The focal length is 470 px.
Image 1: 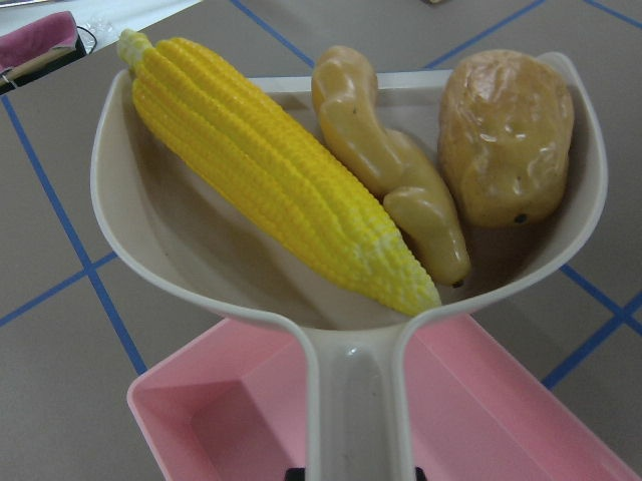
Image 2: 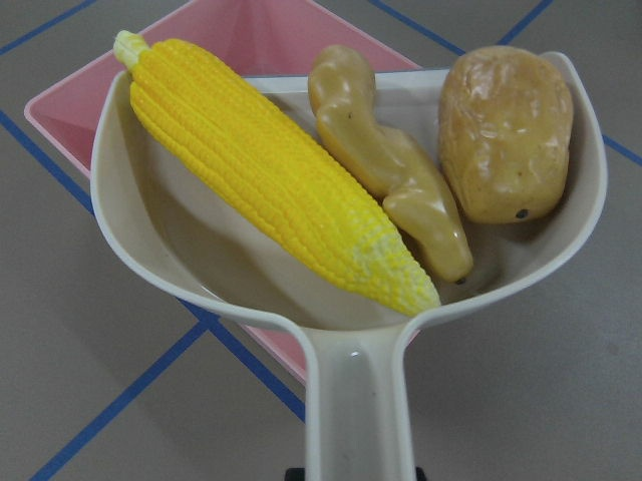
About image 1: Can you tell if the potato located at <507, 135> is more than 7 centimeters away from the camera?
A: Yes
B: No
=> A
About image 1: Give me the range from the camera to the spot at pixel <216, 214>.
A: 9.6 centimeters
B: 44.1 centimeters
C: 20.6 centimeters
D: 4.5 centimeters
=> C
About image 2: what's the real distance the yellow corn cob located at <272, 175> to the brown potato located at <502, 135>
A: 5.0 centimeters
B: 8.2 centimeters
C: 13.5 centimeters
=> B
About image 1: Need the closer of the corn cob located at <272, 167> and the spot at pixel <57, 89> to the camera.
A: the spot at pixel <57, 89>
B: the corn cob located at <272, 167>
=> B
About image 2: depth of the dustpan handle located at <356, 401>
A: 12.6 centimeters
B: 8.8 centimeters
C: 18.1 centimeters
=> A
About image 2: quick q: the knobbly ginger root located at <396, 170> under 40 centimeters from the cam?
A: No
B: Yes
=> B
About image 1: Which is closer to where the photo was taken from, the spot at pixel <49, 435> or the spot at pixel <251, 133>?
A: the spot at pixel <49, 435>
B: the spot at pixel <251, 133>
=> B
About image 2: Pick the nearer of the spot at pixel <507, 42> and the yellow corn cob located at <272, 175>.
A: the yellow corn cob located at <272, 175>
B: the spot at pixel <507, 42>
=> A
